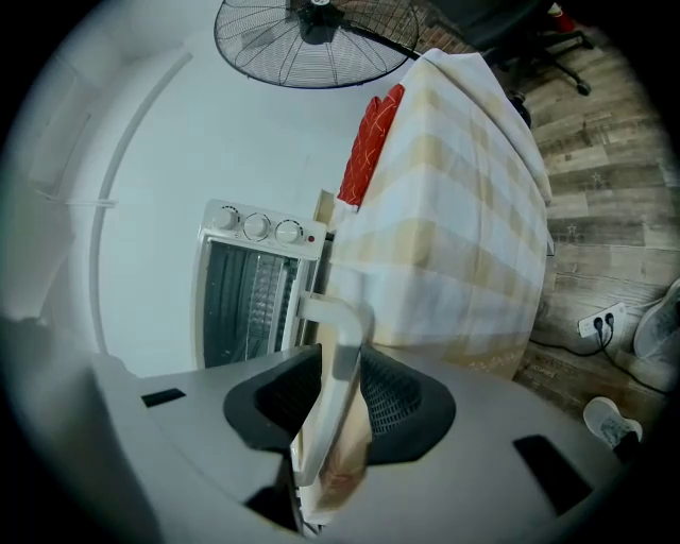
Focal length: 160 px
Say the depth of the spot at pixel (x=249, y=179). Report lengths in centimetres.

approx. 58.9 cm

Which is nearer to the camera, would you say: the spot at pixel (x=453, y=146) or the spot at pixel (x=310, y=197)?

the spot at pixel (x=453, y=146)

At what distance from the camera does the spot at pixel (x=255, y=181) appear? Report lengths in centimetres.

approx. 59.6 cm

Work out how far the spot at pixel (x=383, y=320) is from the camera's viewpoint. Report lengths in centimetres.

approx. 10.3 cm

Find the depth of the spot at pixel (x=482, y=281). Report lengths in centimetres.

approx. 10.5 cm

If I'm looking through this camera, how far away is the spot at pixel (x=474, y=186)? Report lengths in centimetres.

approx. 10.0 cm

